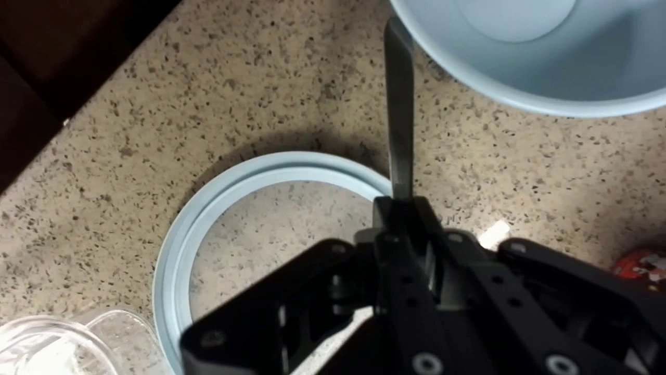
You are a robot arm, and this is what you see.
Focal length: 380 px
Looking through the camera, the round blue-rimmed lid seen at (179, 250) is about 249 millimeters away.
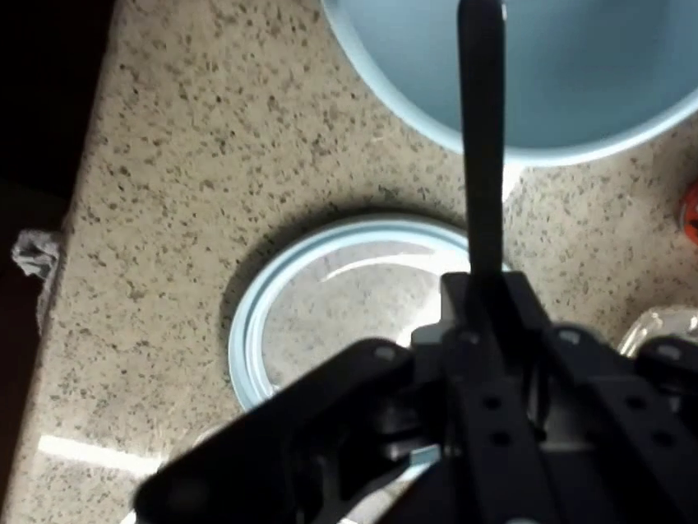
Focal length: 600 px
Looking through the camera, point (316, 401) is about 106 millimeters away.
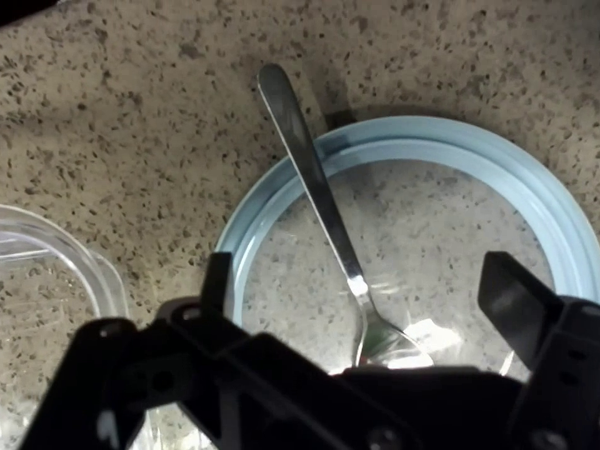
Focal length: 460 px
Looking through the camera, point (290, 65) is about 218 millimeters away.
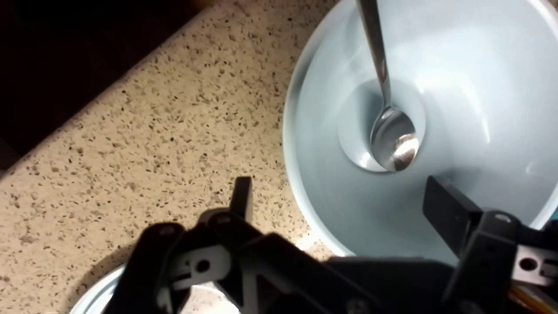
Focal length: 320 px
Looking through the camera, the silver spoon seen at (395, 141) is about 231 millimeters away.
